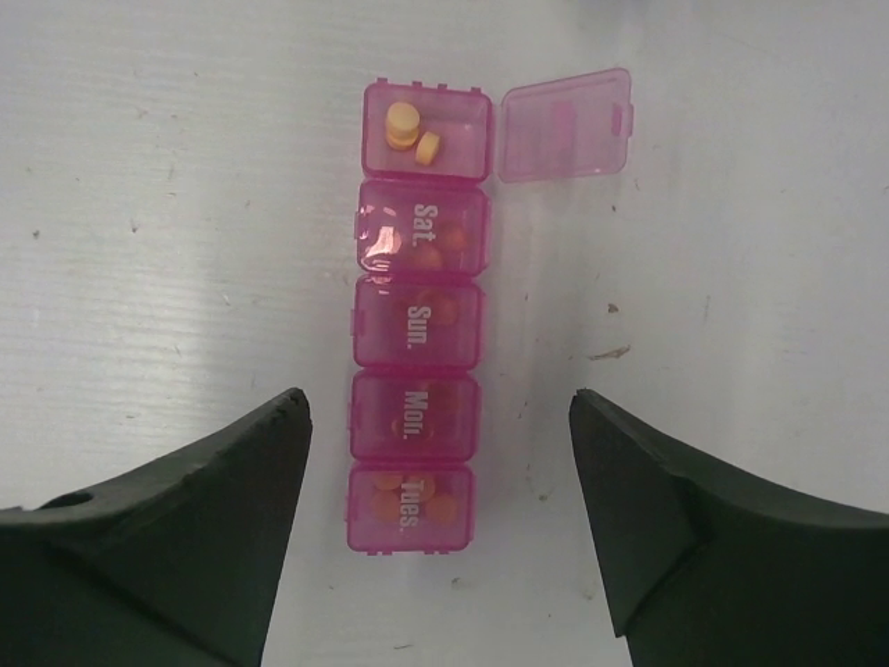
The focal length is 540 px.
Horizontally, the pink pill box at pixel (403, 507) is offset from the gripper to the left.
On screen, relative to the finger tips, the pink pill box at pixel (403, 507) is lower.
